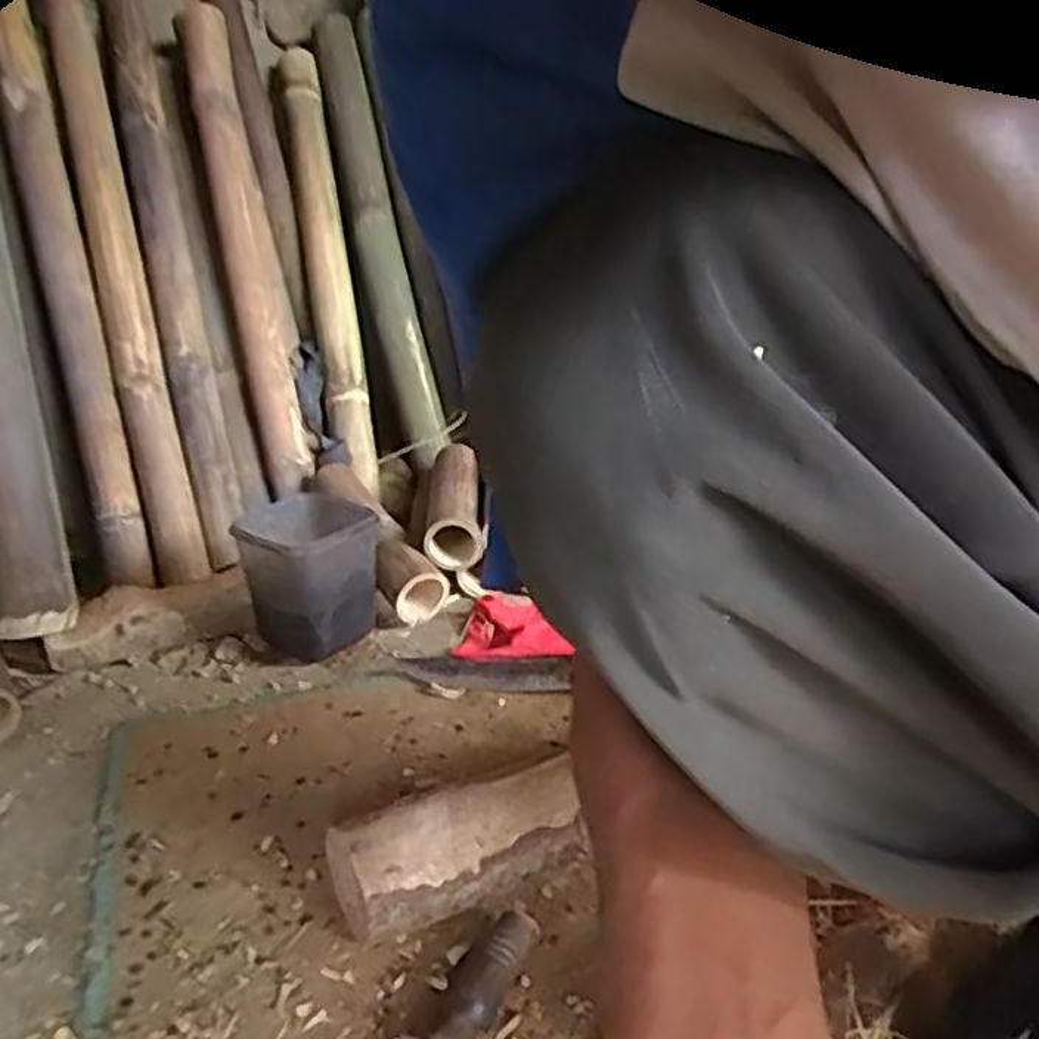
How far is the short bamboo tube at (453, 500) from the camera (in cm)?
105.4
